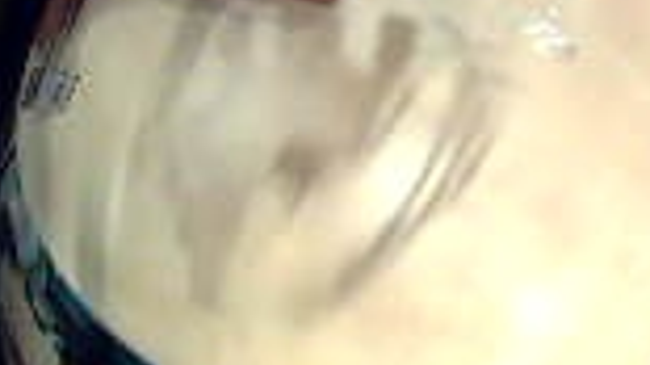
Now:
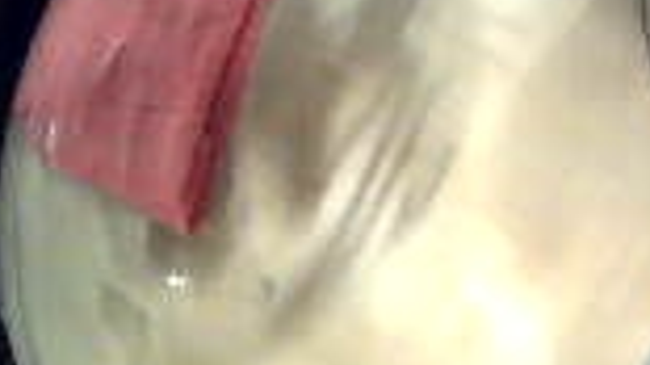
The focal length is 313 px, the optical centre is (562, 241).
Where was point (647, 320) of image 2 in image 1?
out of view
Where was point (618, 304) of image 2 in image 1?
out of view
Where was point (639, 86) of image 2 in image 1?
out of view
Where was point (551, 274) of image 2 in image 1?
out of view
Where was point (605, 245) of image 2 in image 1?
out of view
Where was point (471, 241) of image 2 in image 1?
out of view
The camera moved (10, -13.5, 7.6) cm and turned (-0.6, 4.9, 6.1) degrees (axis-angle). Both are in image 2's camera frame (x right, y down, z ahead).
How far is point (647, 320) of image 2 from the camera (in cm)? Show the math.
Same point in image 1: out of view, so can't triangulate
Estimated depth ~ 23.8 cm
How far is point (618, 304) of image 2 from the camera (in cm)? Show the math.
Same point in image 1: out of view, so can't triangulate
Estimated depth ~ 21.3 cm
